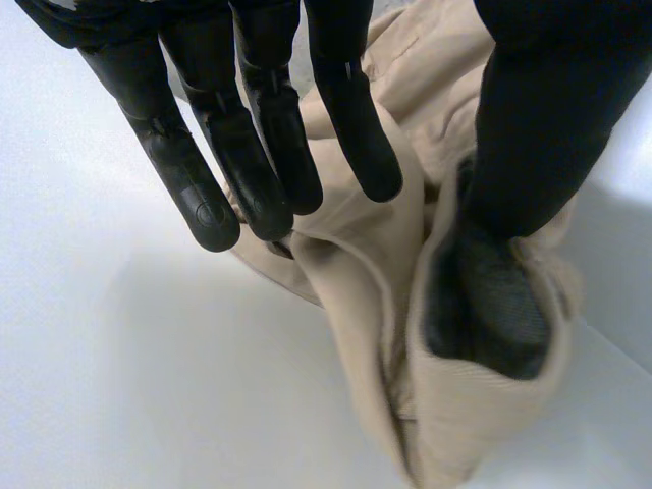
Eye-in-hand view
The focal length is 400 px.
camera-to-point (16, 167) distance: 34 centimeters
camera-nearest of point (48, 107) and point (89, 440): point (89, 440)
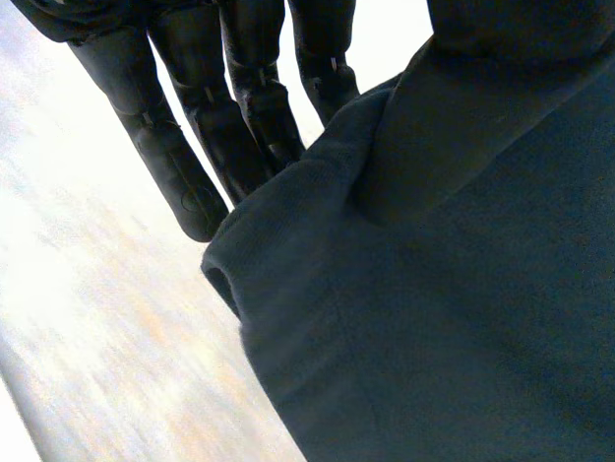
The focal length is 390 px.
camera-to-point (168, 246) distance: 63 centimeters
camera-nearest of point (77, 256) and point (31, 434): point (31, 434)
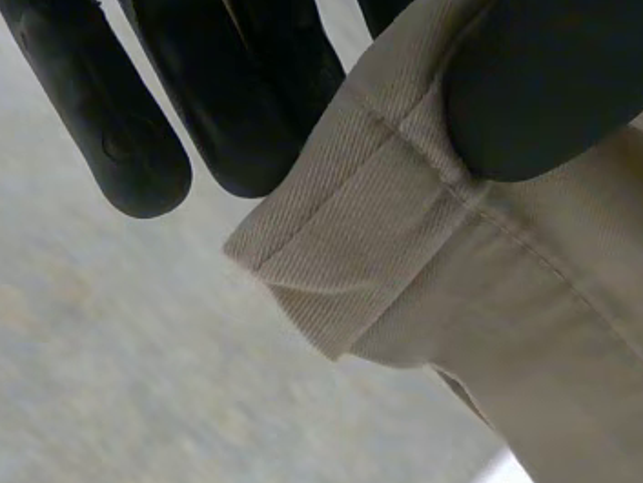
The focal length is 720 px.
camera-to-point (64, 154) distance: 68 centimeters
